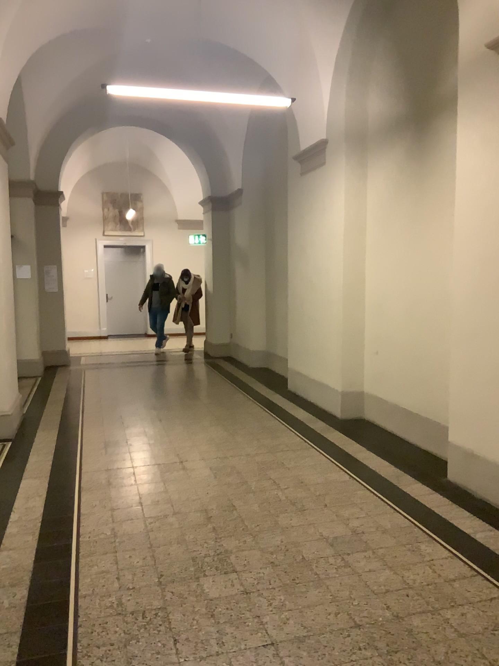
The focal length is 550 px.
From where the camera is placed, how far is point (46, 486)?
4031 mm

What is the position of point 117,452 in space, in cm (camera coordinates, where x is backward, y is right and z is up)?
(-472, -112, -108)

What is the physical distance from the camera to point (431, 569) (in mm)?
2914

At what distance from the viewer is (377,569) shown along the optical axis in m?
2.91

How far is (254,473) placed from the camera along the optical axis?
4316 millimetres

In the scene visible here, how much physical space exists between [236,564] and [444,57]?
4.28m

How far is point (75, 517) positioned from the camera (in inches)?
140

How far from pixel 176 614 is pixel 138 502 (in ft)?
4.26

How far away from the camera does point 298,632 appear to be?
243 cm

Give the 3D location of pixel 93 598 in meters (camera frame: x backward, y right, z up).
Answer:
(-2.68, -0.75, -1.32)

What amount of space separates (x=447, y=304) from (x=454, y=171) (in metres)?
1.01

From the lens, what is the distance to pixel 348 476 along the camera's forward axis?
14.0ft

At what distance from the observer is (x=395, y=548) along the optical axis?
3135 millimetres

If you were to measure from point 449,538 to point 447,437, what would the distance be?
116 cm

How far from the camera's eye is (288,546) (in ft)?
10.4

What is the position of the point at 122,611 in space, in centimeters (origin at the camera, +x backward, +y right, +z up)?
(-258, -59, -133)

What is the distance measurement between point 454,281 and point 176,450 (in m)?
2.68
